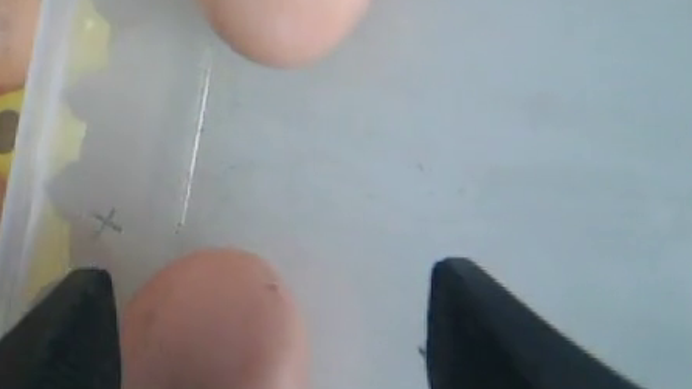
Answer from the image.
hand lateral shift for the egg at (211, 369) = 0.010 meters left
the egg at (211, 369) vert. offset from the gripper axis, wrist cam = 0.018 meters down
depth of the egg at (211, 369) = 0.137 meters
